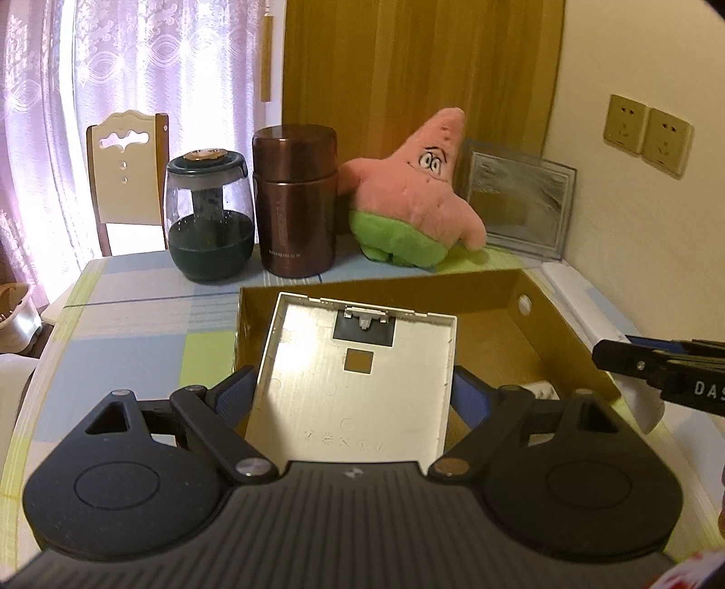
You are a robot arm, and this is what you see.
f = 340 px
depth of point (560, 219)
518 mm.
Is point (246, 337) further back in the scene than point (234, 317)? Answer yes or no.
No.
From the camera, how far is point (86, 383)?
About 271 mm.
How far do you reckon point (298, 215) is from point (559, 207)?
Somewhere around 452 mm.
Please report the distance between the lens and point (559, 207).
I'd estimate 513 mm.
